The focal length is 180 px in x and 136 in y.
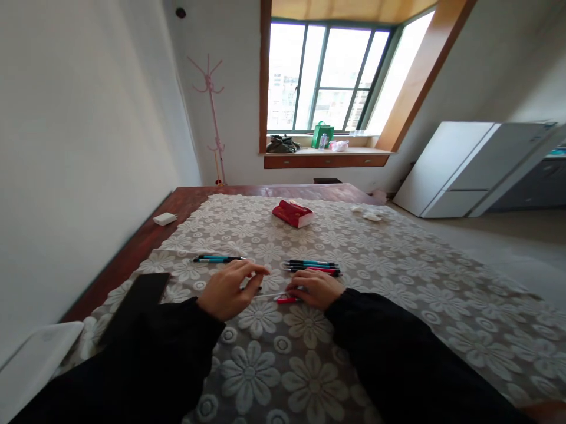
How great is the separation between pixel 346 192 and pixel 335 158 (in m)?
1.176

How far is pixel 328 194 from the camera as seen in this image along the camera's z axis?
3.131 ft

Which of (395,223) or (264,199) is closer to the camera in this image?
(395,223)

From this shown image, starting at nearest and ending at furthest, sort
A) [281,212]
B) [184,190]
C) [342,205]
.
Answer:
[281,212], [342,205], [184,190]

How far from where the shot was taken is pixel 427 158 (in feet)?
6.083

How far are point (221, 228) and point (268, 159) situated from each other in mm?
1530

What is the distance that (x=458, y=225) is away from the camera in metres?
1.958

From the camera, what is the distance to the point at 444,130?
169.1 cm

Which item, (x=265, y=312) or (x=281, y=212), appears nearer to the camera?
(x=265, y=312)

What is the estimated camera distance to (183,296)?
380 millimetres

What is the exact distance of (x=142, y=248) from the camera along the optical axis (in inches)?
19.88

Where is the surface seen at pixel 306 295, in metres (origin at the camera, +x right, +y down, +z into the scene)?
(0.045, 0.224, 0.377)

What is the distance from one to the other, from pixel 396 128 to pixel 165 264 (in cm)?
248.3

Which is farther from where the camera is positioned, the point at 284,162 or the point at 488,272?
the point at 284,162

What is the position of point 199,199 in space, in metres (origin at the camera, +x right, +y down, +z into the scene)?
(-0.395, -0.079, 0.820)

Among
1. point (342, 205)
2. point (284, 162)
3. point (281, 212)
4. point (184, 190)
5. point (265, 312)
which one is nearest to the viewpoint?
point (265, 312)

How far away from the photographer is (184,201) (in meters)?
0.783

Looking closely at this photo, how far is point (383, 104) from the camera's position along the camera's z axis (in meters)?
2.185

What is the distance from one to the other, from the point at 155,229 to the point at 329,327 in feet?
2.011

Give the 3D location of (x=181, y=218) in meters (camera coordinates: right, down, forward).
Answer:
(-0.384, 0.031, 0.645)

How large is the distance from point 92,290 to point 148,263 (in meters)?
0.128

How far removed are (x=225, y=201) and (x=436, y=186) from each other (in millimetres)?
2021

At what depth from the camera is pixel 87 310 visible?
333 millimetres
